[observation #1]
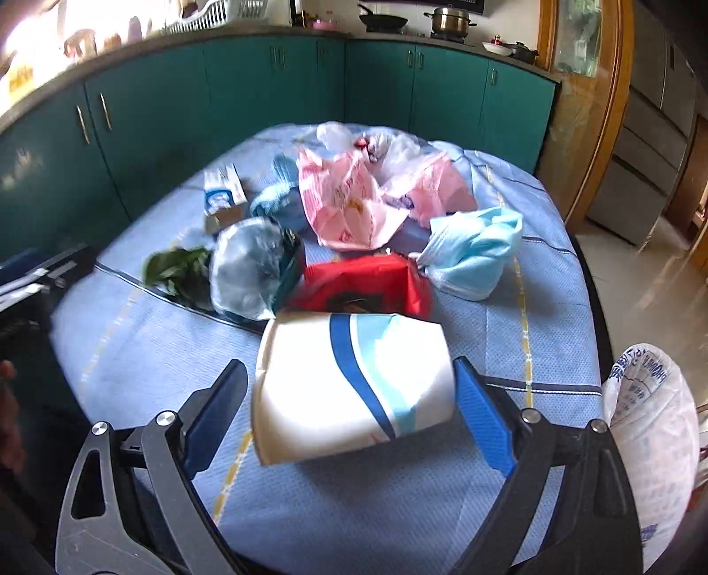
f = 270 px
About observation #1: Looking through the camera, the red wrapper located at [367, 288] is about 15 centimeters away.
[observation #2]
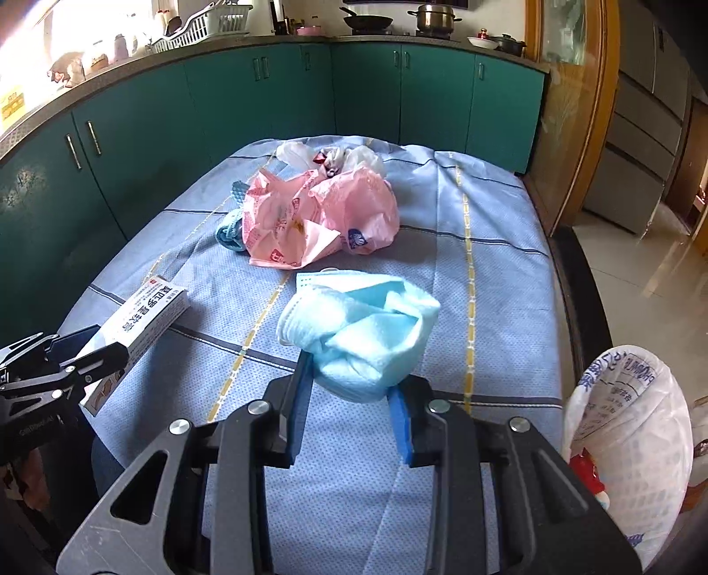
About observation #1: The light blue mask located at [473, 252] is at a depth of 16 centimeters.
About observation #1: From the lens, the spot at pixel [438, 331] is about 13 centimeters away.
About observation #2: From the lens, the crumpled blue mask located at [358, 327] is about 10 centimeters away.
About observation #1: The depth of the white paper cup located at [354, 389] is 11 centimeters.
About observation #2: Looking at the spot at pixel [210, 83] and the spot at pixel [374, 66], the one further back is the spot at pixel [374, 66].
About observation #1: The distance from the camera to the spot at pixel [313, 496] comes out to 11 centimeters.
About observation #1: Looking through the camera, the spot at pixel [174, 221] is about 26 centimeters away.
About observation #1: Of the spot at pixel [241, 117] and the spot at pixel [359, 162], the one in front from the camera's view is the spot at pixel [359, 162].
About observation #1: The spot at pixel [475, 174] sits 32 centimeters from the camera.
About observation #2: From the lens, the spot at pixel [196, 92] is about 57 centimeters away.
